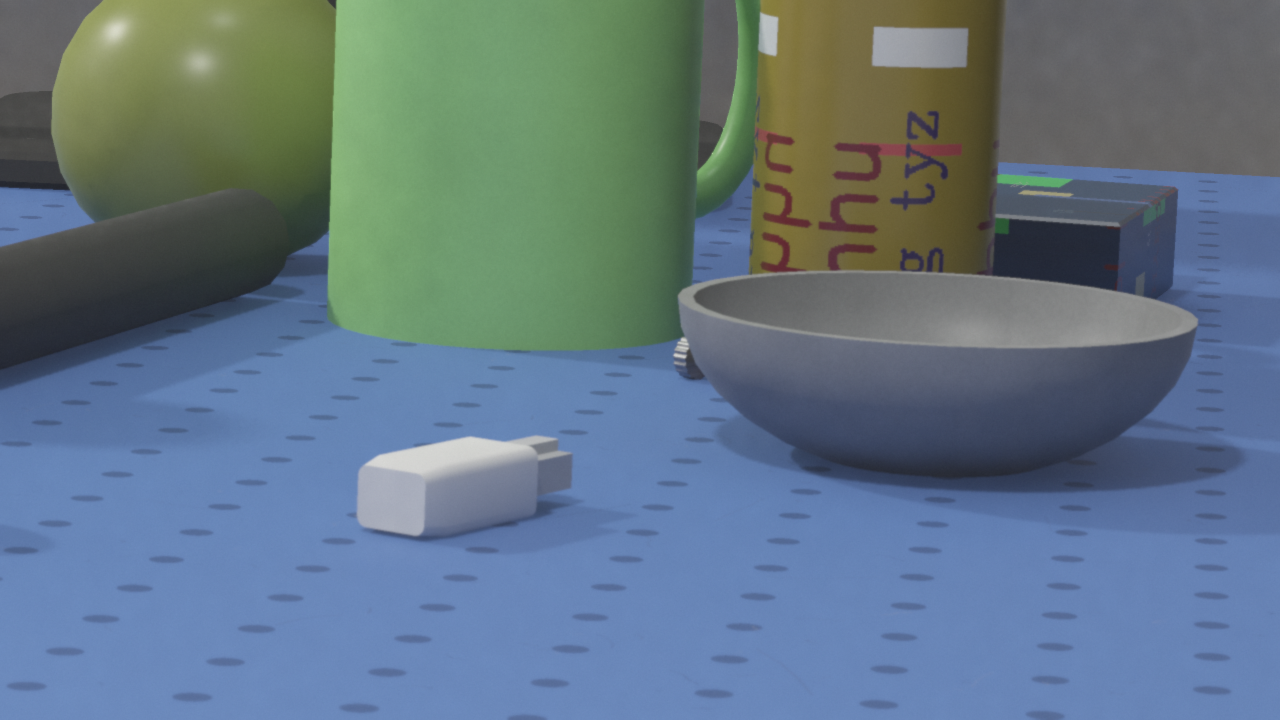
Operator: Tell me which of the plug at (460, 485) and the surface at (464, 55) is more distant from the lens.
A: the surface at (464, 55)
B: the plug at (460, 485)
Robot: A
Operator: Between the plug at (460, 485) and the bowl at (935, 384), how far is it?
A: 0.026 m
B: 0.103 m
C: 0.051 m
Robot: B
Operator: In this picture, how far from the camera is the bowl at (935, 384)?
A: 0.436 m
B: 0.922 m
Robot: B
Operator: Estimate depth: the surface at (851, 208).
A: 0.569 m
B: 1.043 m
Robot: B
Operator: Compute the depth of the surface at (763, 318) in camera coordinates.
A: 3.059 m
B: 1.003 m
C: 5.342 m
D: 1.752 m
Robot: B
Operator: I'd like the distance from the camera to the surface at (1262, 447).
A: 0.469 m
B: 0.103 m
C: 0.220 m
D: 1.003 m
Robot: D
